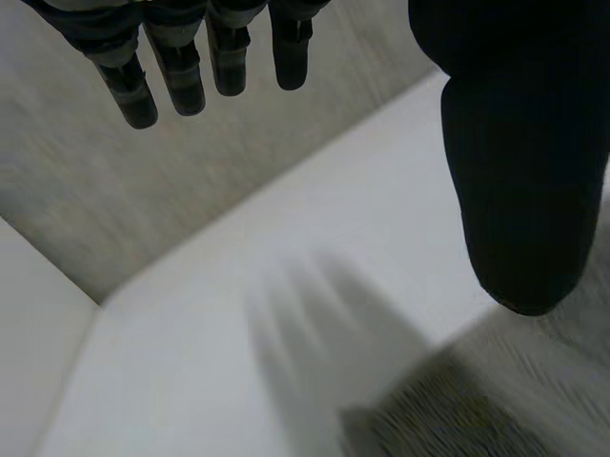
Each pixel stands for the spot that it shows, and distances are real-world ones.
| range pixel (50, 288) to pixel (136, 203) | 0.165 metres |
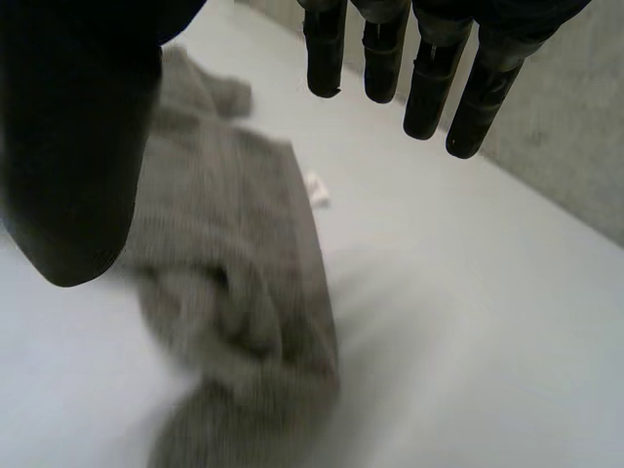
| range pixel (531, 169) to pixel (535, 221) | 0.110 metres |
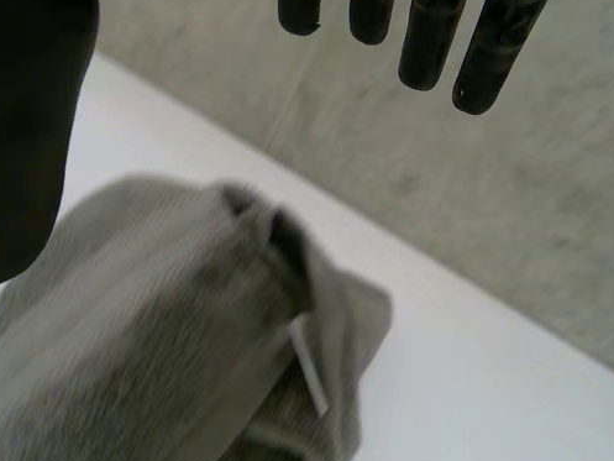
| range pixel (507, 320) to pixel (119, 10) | 0.746 metres |
